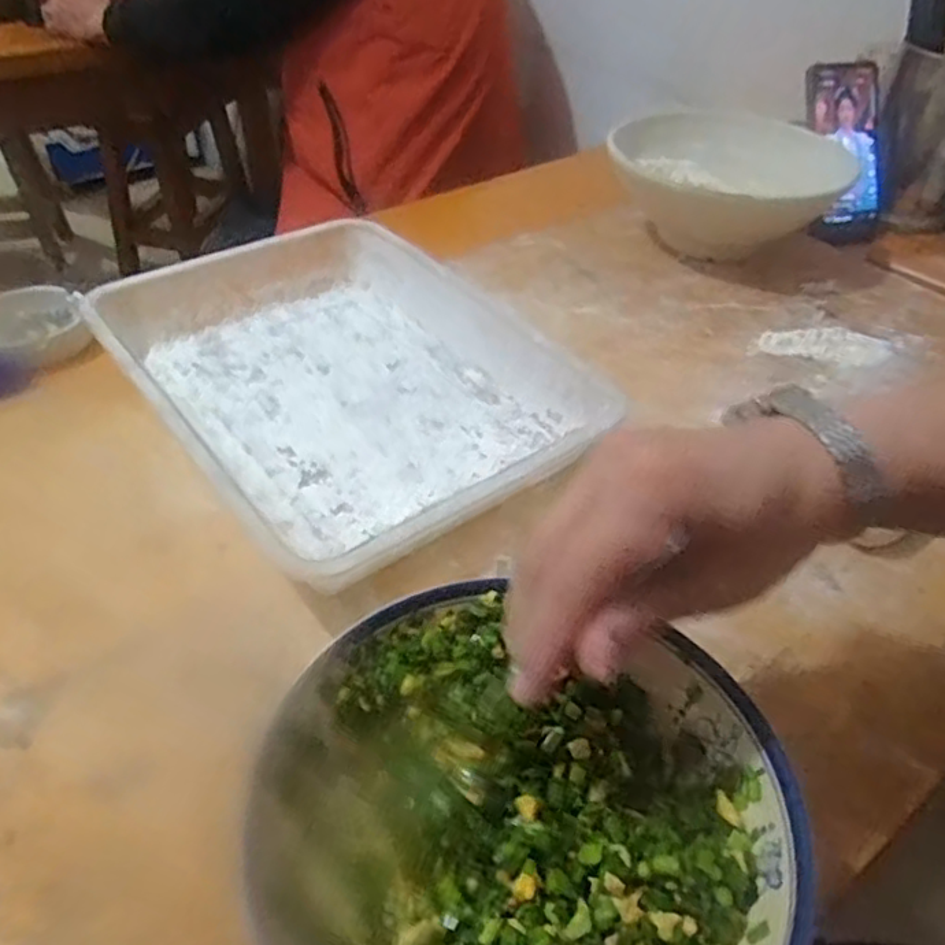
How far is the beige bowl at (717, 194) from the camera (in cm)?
72.2
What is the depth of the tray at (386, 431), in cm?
51.7
